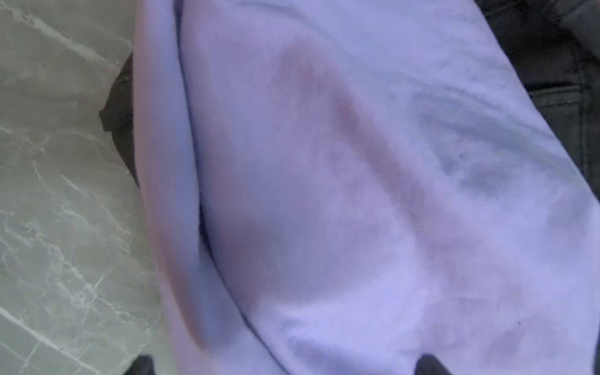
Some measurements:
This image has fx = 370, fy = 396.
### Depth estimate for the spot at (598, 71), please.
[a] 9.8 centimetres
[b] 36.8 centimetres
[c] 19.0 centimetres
c

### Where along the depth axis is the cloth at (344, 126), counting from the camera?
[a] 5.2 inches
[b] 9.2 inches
a

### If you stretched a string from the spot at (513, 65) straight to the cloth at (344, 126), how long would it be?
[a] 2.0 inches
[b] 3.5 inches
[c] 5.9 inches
c

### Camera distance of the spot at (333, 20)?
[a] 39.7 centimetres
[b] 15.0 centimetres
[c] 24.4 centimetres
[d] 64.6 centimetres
b

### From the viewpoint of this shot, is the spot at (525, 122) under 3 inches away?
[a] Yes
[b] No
b

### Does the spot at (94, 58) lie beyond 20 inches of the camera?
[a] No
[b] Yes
a

